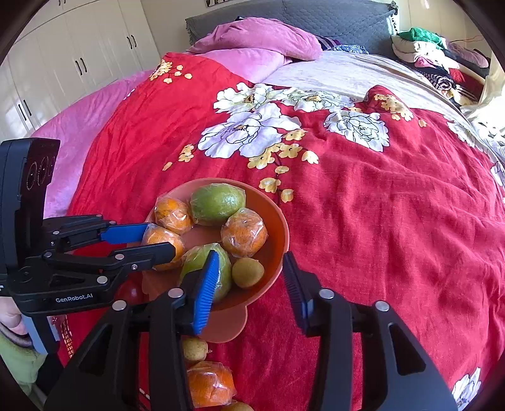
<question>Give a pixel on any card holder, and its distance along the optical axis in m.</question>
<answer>not visible</answer>
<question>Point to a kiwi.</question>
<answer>(x=247, y=272)</answer>
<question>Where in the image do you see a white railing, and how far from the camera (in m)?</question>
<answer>not in view</answer>
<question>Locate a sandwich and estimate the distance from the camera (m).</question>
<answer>can't see any sandwich</answer>
